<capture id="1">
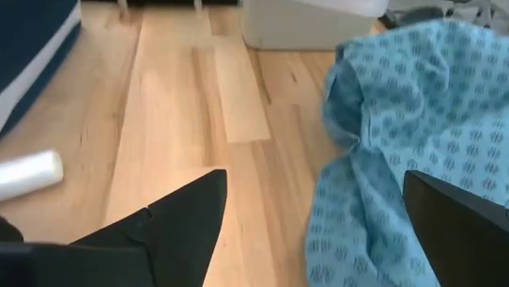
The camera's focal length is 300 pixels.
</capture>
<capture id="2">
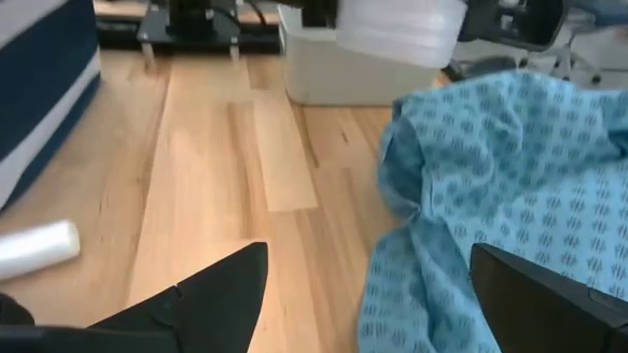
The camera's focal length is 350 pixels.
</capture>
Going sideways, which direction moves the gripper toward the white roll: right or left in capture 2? left
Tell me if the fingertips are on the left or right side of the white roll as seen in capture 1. right
